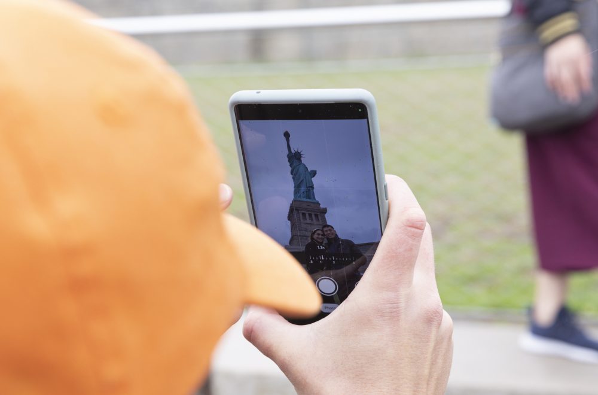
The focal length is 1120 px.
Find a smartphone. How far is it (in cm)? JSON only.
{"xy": [315, 179], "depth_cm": 64.2}
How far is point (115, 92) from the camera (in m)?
0.462
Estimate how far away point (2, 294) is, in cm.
44.1
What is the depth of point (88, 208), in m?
0.452
